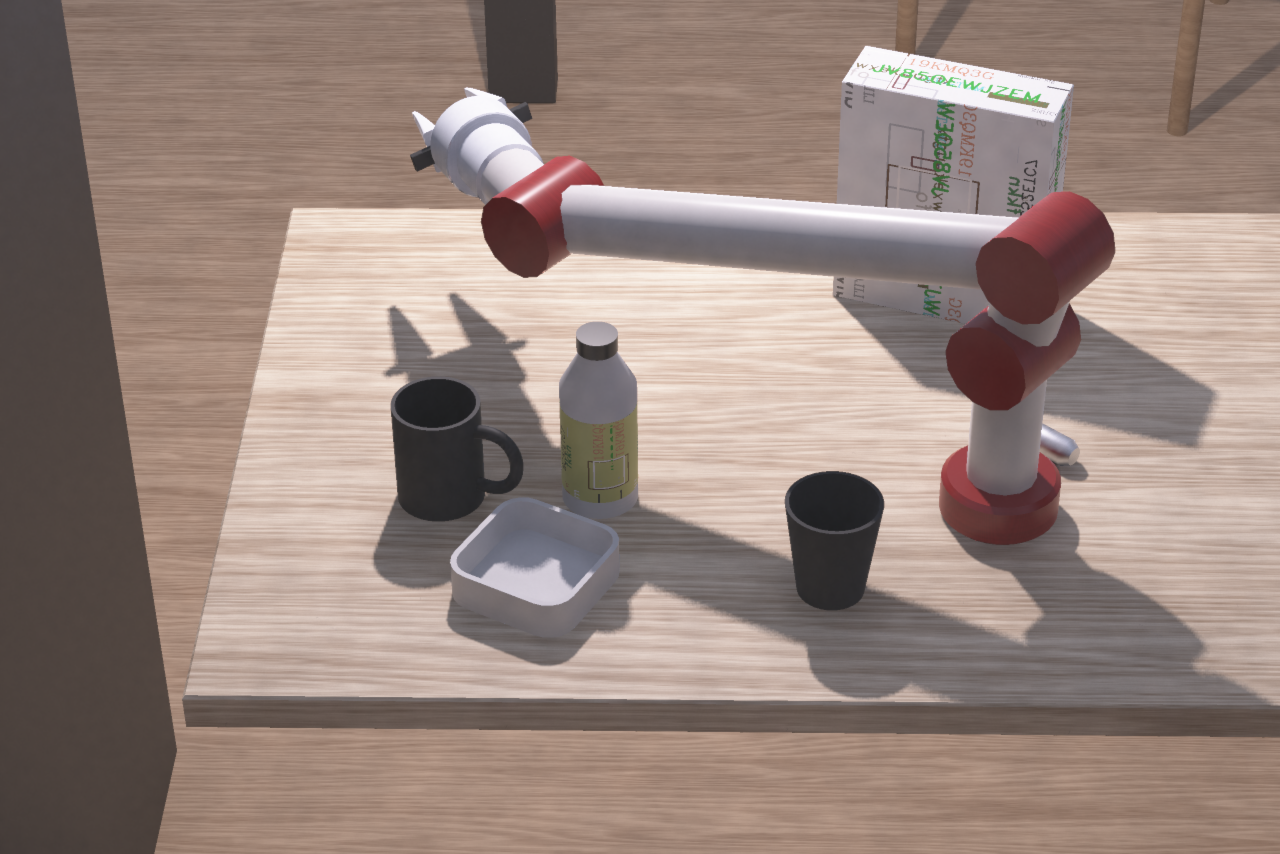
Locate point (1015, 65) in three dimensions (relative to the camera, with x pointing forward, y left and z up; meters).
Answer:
(3.830, -0.527, 0.507)

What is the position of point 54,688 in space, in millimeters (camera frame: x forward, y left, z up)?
(2231, 479, -214)

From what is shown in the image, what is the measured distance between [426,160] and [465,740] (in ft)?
2.705

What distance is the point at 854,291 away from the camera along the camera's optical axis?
7.286 ft

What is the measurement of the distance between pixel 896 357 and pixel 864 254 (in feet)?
0.934

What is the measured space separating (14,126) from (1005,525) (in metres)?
0.810

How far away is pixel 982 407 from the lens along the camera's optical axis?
6.347 feet

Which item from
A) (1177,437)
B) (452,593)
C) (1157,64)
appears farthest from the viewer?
(1157,64)

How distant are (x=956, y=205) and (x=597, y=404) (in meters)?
0.372

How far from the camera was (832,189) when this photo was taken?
357.9 cm

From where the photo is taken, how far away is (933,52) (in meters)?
3.860

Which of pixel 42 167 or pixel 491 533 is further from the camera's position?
pixel 42 167

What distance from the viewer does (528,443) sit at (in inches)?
81.88

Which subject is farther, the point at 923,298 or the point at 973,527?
the point at 923,298

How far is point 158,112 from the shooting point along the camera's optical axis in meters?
3.746

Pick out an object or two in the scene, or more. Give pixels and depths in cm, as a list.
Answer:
- plug (1058, 447): 204.1 cm
- cup (832, 536): 187.1 cm

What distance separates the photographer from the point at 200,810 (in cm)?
269.3

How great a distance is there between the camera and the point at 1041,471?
1.992m
